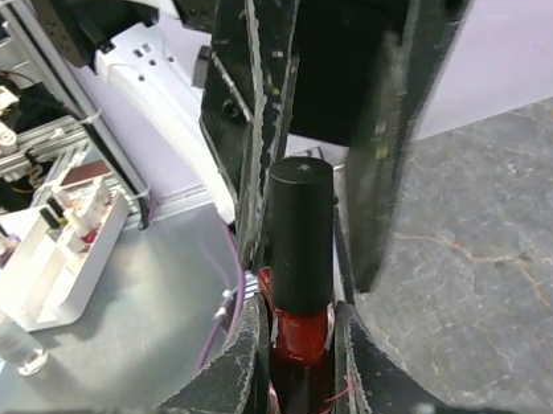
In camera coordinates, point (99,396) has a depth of 587 mm.
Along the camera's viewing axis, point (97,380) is 610 mm out.
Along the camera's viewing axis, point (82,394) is 600 mm out.
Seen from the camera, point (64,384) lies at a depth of 625 mm.
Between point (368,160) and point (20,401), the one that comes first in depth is point (368,160).
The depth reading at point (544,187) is 584 mm.
